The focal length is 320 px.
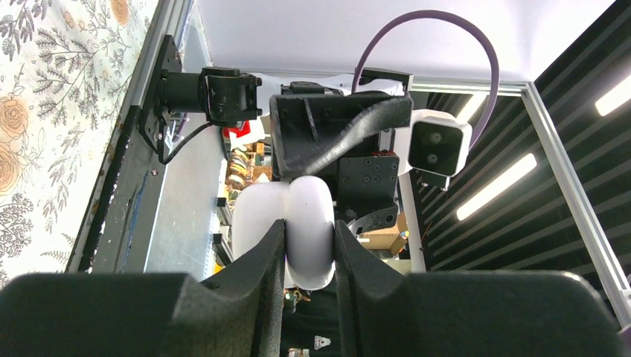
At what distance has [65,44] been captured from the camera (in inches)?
11.63

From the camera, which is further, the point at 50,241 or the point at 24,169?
the point at 50,241

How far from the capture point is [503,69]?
2.991ft

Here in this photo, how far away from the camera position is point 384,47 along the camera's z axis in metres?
0.83

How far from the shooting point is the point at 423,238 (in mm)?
4050

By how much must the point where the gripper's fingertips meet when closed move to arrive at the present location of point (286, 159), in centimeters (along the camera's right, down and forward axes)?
(-1.4, -3.0, 1.8)

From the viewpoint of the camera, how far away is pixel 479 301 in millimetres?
33

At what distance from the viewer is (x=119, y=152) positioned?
1.287ft

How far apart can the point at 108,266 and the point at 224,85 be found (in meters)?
0.28

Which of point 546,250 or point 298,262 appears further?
point 546,250

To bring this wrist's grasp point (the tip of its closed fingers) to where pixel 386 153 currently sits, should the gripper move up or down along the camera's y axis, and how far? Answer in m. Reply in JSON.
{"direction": "up", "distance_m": 0.041}

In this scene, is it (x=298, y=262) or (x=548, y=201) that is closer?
(x=298, y=262)

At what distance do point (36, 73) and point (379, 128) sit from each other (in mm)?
283

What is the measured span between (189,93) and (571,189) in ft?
2.94

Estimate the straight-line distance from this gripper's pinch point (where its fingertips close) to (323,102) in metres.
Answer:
0.10

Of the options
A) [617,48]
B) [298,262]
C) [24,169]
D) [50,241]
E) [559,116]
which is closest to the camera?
[298,262]

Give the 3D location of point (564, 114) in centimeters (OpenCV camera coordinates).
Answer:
(181.8, -49.7, 232.4)

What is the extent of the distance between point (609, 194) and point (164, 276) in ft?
9.30

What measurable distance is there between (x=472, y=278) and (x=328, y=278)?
114 mm

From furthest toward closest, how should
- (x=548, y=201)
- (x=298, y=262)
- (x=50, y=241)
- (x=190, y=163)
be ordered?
(x=548, y=201), (x=190, y=163), (x=50, y=241), (x=298, y=262)

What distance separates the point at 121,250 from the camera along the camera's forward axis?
0.40 meters

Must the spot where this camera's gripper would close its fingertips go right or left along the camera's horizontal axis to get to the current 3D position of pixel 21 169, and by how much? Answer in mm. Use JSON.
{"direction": "left", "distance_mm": 230}

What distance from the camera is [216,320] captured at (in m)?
0.05

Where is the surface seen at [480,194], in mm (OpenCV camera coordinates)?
(1662, 129, 3239)

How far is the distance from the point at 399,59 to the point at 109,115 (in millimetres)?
731

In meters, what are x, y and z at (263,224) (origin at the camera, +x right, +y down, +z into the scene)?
(-0.024, 0.019, 0.146)

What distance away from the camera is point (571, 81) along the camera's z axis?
7.375ft
